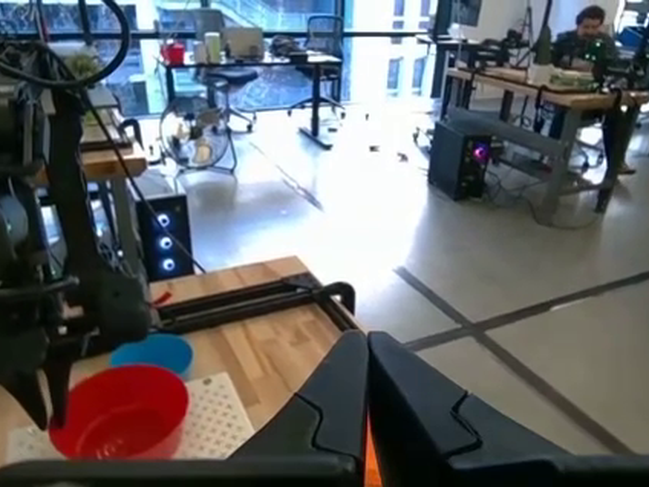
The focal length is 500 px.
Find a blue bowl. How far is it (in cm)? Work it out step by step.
Position in the image: (164, 351)
Opposite edges: (120, 347), (192, 359)
Span in pixels = √((192 - 120)² + (359 - 347)²) = 73 px
Real span ≈ 10.9 cm
Depth = focal length × real span / span in pixels = 500 × 10.9 / 73 = 74.7 cm
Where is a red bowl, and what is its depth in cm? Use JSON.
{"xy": [126, 403], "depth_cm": 50.5}
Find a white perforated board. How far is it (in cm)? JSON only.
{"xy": [218, 429], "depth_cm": 48.8}
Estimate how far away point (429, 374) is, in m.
0.083
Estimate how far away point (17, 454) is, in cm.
45.3
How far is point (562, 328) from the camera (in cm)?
234.9
